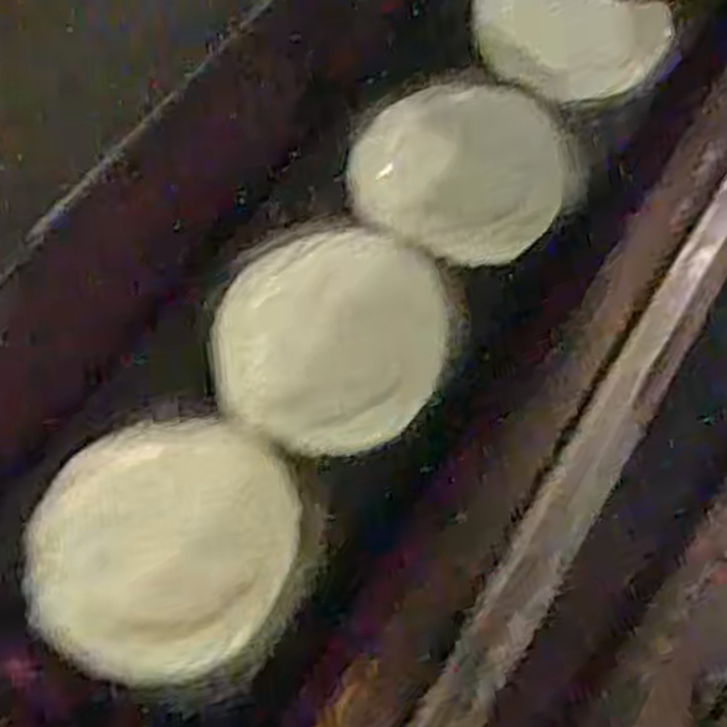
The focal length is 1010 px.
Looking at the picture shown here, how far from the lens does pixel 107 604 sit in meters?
0.531

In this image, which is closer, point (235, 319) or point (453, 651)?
point (235, 319)

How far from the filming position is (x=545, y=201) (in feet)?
2.130

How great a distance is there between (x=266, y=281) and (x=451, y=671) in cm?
27.9

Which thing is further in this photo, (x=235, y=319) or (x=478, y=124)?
(x=478, y=124)

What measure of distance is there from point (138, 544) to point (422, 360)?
191mm

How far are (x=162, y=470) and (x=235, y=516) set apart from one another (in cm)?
4.7

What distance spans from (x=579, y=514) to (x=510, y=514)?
70 mm

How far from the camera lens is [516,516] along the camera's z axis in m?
0.681

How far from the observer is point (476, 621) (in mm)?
668

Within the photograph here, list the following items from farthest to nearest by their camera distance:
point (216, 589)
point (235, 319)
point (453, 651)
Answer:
point (453, 651) > point (235, 319) > point (216, 589)

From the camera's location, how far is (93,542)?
1.782ft

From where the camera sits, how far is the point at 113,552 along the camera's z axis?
1.784 ft

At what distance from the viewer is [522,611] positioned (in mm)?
687

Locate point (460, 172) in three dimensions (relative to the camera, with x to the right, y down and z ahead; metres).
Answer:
(0.064, -0.126, 0.654)

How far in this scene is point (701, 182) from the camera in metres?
0.785

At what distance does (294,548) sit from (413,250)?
195mm

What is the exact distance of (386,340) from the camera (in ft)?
2.021

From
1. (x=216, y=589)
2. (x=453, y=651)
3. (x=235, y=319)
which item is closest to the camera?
(x=216, y=589)

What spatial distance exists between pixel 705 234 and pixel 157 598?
1.698ft

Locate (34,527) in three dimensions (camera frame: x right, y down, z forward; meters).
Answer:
(-0.172, 0.085, 0.546)

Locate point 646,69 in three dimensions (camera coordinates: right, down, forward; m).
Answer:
(0.204, -0.212, 0.702)
